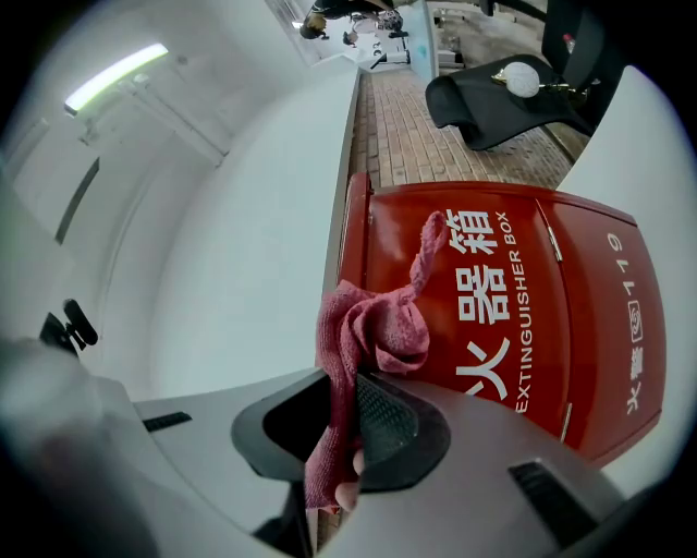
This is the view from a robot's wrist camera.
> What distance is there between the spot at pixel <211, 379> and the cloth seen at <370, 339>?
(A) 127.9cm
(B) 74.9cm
(B) 74.9cm
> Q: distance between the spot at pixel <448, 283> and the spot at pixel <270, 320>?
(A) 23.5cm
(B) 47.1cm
(B) 47.1cm
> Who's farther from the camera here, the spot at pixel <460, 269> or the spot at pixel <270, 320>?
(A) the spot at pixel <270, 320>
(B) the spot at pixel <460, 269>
(A) the spot at pixel <270, 320>
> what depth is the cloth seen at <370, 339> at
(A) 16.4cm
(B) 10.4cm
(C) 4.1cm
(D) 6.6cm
(B) 10.4cm
